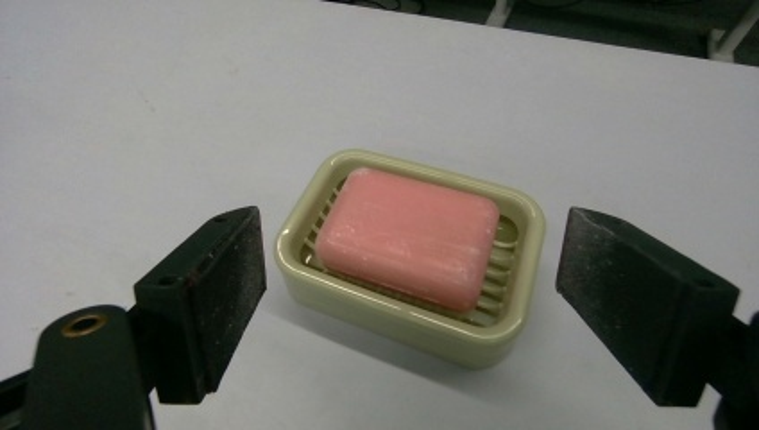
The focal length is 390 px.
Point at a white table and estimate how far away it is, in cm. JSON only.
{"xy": [135, 108], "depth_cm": 30.7}
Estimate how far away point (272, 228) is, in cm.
23.3
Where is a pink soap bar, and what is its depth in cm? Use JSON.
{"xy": [407, 237], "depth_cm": 17.3}
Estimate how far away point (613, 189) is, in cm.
23.4
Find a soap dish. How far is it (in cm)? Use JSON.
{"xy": [487, 337], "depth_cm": 15.9}
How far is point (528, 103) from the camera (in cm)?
28.1
